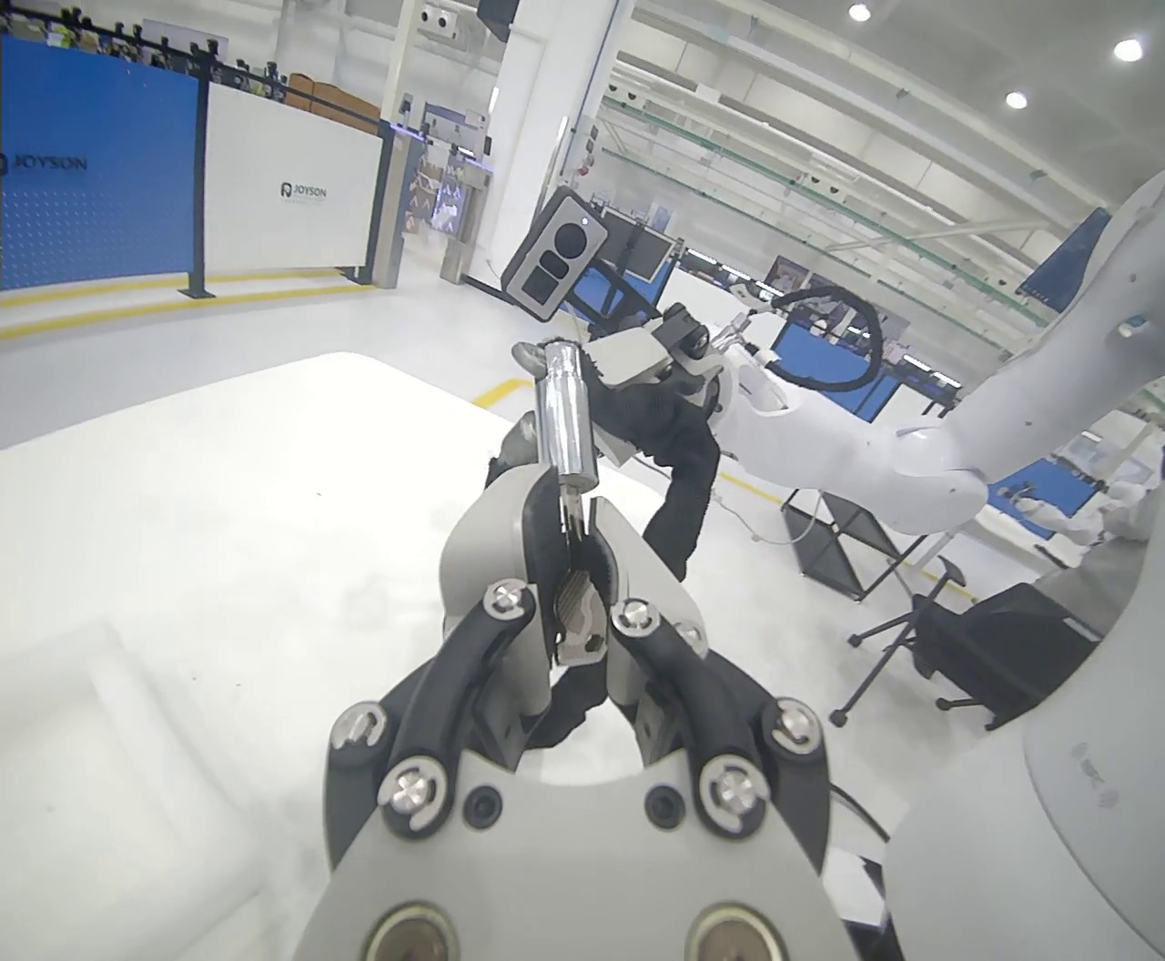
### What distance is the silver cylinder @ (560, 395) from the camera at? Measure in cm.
14.0 cm

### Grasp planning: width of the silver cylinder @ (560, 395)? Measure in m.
0.017 m

